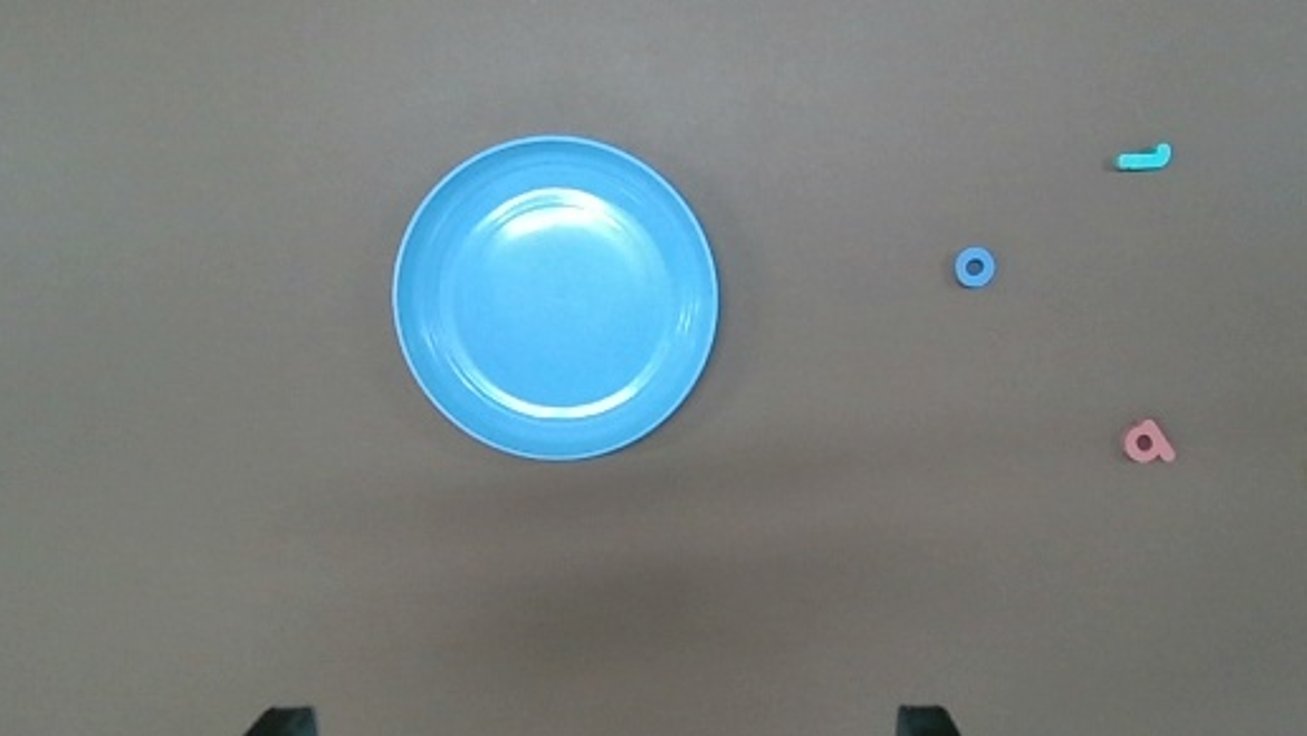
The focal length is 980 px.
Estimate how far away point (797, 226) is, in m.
0.616
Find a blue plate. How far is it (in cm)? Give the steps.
Position in the image: (557, 294)
Endpoints: (393, 299), (719, 299)
Size in the image = 719 - 393 = 326 px
Actual size: about 20.0 cm
Depth = focal length * actual size / size in the image = 980 * 20.0 / 326 = 60.1 cm
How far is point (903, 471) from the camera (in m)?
0.635
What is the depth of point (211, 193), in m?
0.612
